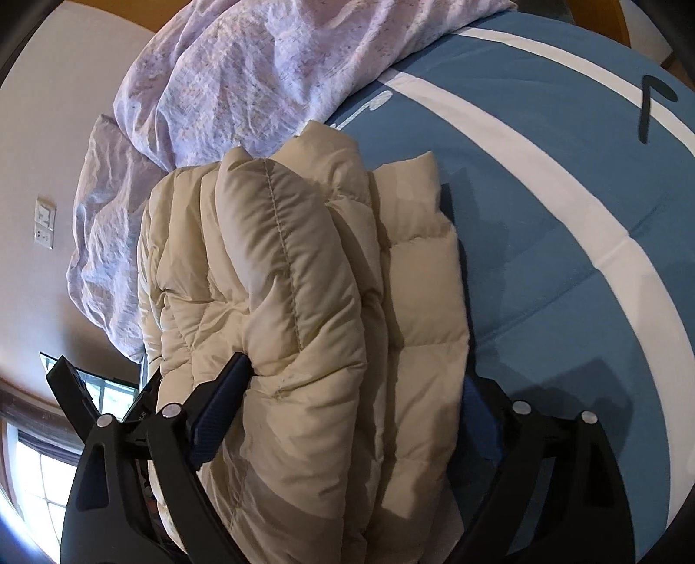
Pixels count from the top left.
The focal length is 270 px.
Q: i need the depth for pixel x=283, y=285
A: Roughly 84 mm
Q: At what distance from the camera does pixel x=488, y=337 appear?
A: Roughly 109 mm
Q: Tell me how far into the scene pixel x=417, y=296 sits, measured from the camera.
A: Roughly 108 mm
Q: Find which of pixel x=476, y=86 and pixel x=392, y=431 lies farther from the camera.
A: Pixel x=476, y=86
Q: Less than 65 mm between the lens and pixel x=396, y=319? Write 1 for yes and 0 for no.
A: 0
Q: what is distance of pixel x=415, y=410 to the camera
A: Roughly 92 mm
